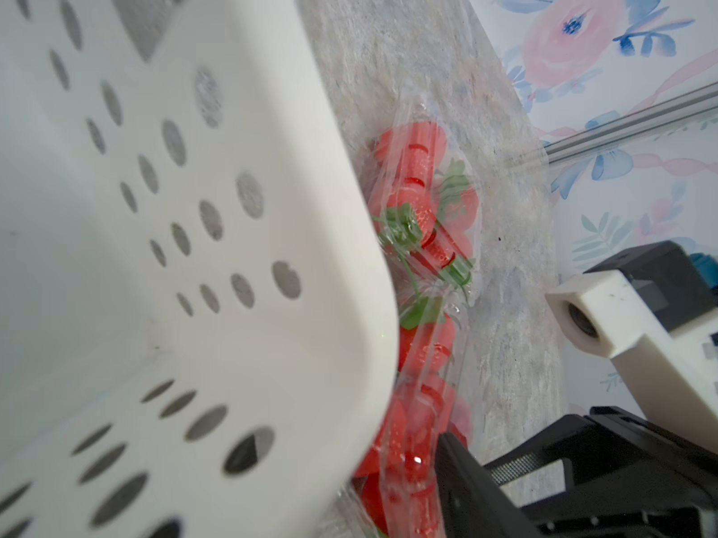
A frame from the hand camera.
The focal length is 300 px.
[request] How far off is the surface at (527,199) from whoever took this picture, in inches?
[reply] Estimated at 19.2 inches.
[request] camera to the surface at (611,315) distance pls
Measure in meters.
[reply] It's 0.132 meters away.
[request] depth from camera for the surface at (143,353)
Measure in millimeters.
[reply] It's roughly 91 millimeters from the lens.
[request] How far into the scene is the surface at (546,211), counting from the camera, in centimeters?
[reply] Approximately 57.8 centimeters.
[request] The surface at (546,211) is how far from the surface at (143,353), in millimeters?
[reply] Looks like 653 millimeters.
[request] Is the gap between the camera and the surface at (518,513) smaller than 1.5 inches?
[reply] Nope.
